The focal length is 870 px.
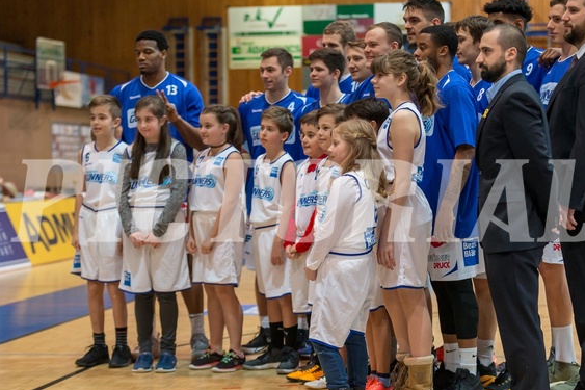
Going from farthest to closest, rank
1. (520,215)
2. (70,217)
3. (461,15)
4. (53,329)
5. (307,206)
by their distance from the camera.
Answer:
1. (461,15)
2. (70,217)
3. (53,329)
4. (307,206)
5. (520,215)

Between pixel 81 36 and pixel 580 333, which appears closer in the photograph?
pixel 580 333

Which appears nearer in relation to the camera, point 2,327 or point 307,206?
point 307,206

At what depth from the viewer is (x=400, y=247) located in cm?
452

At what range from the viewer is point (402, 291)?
4538 mm

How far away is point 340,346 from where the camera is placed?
4.31m

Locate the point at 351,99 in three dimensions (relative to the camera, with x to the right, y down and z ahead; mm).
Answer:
(400, -646, 5880)

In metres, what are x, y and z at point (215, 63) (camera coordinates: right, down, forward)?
(-1.96, -3.33, 22.24)

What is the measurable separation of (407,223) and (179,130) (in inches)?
92.8

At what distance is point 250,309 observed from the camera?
8.61m

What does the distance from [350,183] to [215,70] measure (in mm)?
18221

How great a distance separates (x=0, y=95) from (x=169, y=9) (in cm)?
526

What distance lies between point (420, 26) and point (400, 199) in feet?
4.86

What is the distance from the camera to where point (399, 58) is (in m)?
4.60

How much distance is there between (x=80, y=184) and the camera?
21.2 feet

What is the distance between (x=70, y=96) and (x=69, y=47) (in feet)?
8.74

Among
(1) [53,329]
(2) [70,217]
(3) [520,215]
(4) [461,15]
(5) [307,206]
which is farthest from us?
(4) [461,15]

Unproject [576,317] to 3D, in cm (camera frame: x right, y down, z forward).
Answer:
(137, 59, 416)

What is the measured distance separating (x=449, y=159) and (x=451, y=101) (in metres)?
0.32

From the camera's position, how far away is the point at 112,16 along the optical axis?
2294 centimetres

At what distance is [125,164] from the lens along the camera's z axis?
6142mm

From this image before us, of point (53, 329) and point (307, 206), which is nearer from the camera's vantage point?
point (307, 206)

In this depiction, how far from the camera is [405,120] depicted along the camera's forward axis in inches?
176
